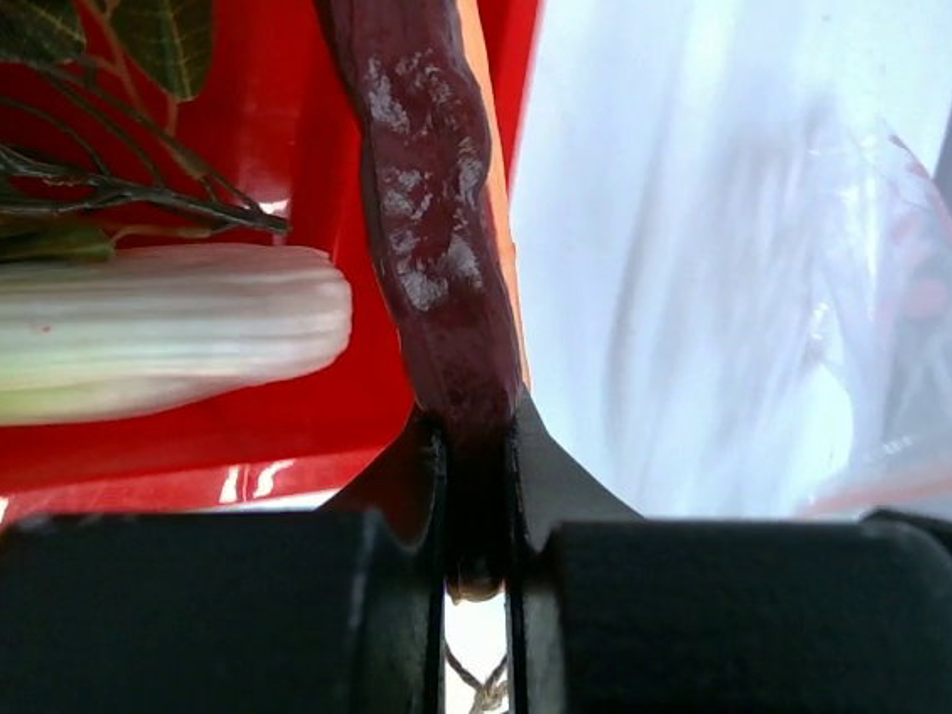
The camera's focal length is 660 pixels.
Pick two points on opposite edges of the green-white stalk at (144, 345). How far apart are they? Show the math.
Physical size: about 4.3 cm
Edge pixels: (135, 252), (152, 411)
Apparent size = sqrt((152 - 135)^2 + (411 - 252)^2) = 160 px
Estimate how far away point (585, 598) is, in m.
0.031
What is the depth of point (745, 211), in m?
0.450
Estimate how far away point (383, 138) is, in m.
0.098
